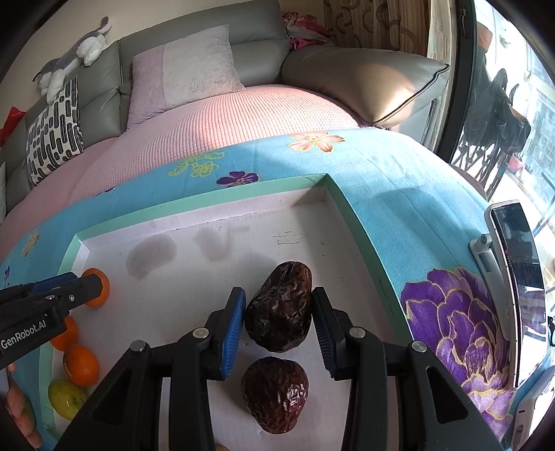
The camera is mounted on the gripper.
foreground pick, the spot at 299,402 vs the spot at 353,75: spot at 299,402
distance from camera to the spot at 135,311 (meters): 0.139
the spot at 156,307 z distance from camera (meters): 0.141
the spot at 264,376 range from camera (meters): 0.084
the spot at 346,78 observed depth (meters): 0.383
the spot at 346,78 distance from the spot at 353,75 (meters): 0.025
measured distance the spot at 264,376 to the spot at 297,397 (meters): 0.019
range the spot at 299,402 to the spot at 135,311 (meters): 0.142
